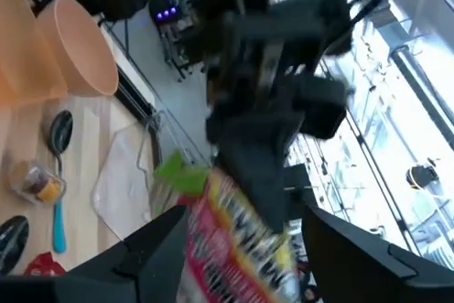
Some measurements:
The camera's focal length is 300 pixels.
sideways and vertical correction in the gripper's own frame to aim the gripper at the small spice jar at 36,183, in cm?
left: 21.6 centimeters, then down: 8.0 centimeters
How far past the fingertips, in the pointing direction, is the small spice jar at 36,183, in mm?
210 millimeters
